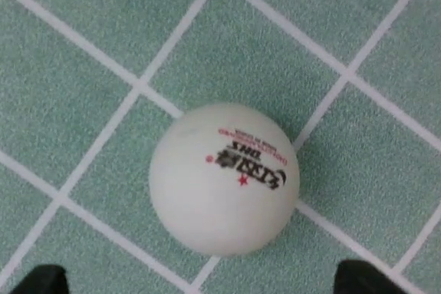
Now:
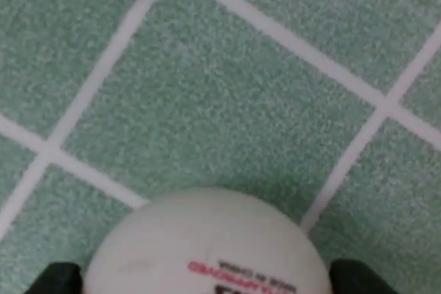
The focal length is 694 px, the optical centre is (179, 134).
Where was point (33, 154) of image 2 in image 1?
[130, 87]
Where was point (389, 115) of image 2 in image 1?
[349, 80]
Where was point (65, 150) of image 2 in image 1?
[150, 85]
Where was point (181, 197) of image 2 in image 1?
[222, 103]
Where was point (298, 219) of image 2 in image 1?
[290, 140]
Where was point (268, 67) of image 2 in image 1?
[276, 43]
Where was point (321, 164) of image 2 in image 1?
[306, 109]
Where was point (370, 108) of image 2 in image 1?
[337, 75]
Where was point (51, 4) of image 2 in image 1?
out of view
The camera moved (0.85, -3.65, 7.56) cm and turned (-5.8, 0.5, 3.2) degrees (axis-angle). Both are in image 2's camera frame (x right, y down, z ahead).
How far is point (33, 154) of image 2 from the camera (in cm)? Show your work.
In image 1: (130, 87)
Lens distortion: small
Without the rotation = (130, 87) rotated by (5.8, -0.5, -3.2) degrees = (119, 19)
Parallax in y = 19 − 154 = -135 px
Pixels from centre = 19 − 134 = -115 px
Depth = (focal length × move down − pixels from centre × move ahead) / parallax = (694 × (-3.65) − (-115) × 7.56) / (-135) = (-2533.1 − (-869.4)) / (-135) = -1663.7 / (-135) = 12.3 cm
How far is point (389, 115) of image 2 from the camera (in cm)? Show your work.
In image 1: (349, 80)
Lens distortion: small
Without the rotation = (349, 80) rotated by (5.8, -0.5, -3.2) degrees = (340, -1)
Parallax in y = -1 − 115 = -116 px
Pixels from centre = -1 − 134 = -135 px
Depth = (focal length × move down − pixels from centre × move ahead) / parallax = (694 × (-3.65) − (-135) × 7.56) / (-116) = (-2533.1 − (-1020.6)) / (-116) = -1512.5 / (-116) = 13.0 cm
